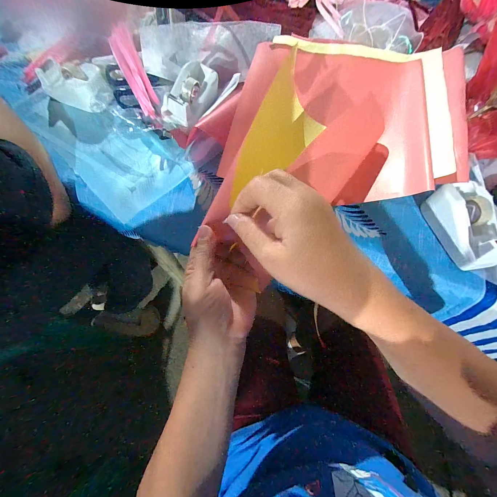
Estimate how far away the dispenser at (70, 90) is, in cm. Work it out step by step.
Endpoints: (41, 87), (111, 88)
Physical size ≈ 10.9 cm
Size in the image = sqrt((111 - 41)^2 + (88 - 87)^2) = 70 px
Focal length ≈ 230 px
Depth = focal length * physical size / size in the image = 230 * 10.9 / 70 = 35.8 cm
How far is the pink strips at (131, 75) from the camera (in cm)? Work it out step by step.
Endpoints: (114, 26), (153, 119)
Physical size ≈ 15.3 cm
Size in the image = sqrt((153 - 114)^2 + (119 - 26)^2) = 101 px
Depth = focal length * physical size / size in the image = 230 * 15.3 / 101 = 34.8 cm
